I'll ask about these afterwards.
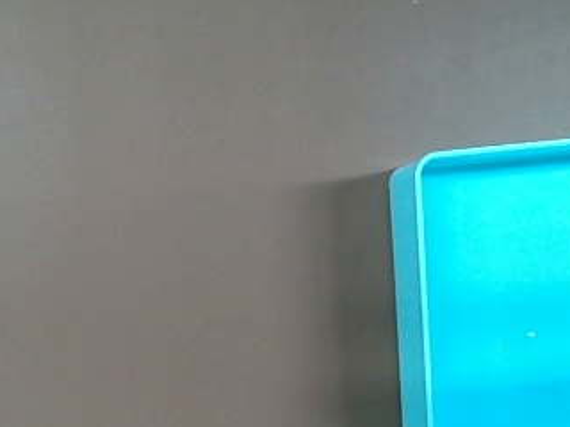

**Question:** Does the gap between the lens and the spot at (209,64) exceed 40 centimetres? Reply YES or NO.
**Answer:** YES.

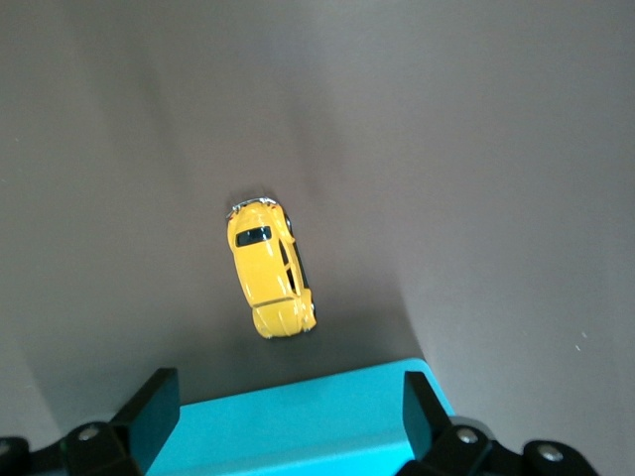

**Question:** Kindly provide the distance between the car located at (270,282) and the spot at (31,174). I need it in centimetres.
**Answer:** Roughly 20.5 centimetres.

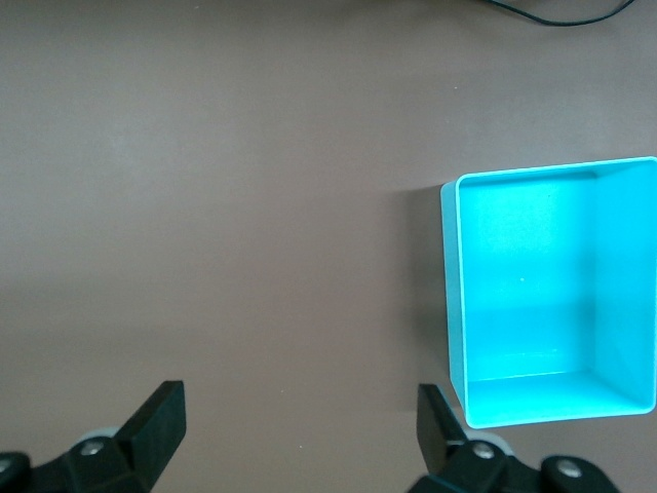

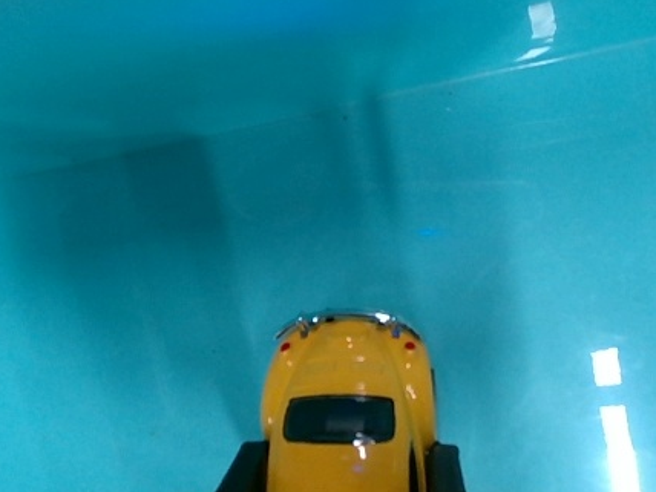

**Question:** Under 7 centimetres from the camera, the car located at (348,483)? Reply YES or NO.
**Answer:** NO.

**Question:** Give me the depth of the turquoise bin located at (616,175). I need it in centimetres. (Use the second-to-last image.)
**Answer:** Roughly 53.0 centimetres.

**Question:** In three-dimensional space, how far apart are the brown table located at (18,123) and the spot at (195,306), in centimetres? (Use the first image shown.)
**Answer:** Roughly 20.5 centimetres.

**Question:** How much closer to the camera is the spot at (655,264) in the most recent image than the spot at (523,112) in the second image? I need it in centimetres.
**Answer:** 11.5 centimetres.

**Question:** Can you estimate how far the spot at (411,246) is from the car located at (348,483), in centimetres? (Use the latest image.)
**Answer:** Roughly 6.5 centimetres.

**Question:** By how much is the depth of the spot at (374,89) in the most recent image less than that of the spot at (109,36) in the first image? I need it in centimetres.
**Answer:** 38.8 centimetres.

